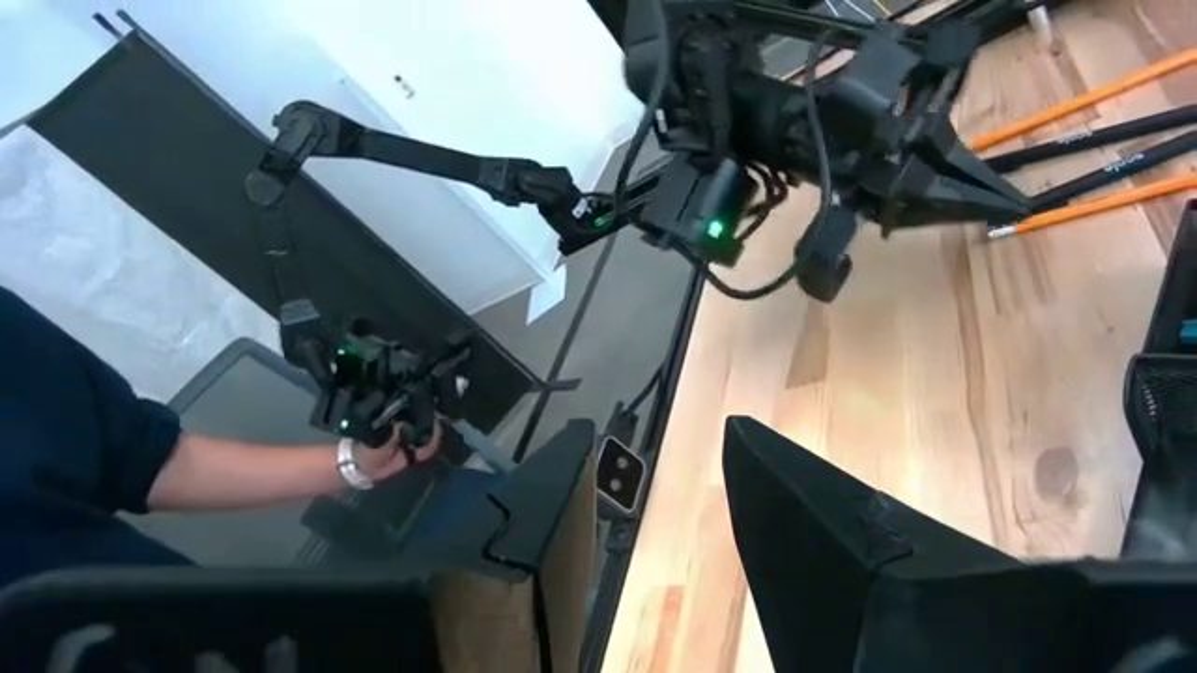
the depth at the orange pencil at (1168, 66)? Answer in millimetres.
Roughly 386 mm
